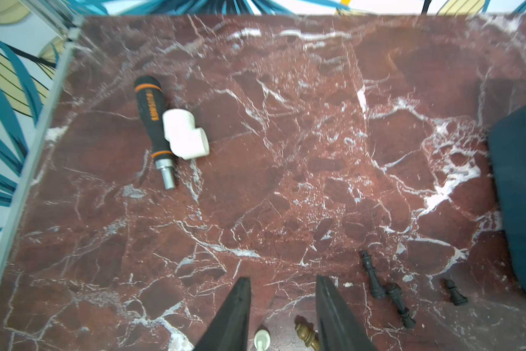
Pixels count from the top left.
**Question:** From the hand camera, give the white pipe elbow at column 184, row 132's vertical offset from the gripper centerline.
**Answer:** 0.014 m up

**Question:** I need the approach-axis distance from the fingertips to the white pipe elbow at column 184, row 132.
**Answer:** about 0.185 m

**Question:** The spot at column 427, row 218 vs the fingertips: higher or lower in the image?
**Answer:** higher

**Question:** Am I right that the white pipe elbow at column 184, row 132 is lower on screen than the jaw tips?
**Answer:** no

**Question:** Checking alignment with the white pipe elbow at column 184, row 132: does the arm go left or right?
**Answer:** left

